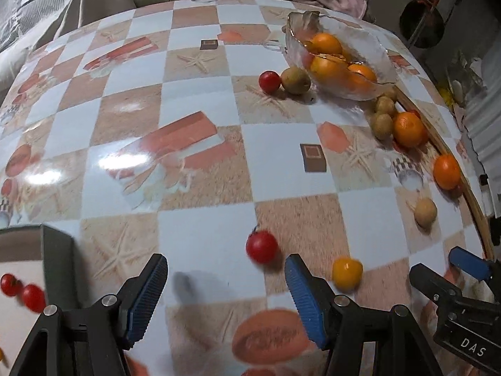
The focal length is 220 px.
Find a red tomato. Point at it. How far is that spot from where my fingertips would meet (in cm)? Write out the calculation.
Where the fingertips would meet: pixel (225, 257), depth ≈ 13.1 cm
Red tomato: pixel (262, 247), depth ≈ 12.4 cm
Forward = object depth − fingertip depth = 12.4 − 13.1 = -0.7 cm
Right of the fingertips ≈ 2.1 cm
Down from the fingertips ≈ -0.7 cm
Straight-line distance = √(forward² + right² + down²) = √((-0.7)² + 2.1² + (-0.7)²) = 2.3 cm
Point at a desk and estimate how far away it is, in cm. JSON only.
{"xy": [188, 108], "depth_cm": 17.2}
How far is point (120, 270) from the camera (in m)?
0.131
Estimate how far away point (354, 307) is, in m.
0.066
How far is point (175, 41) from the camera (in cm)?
20.8
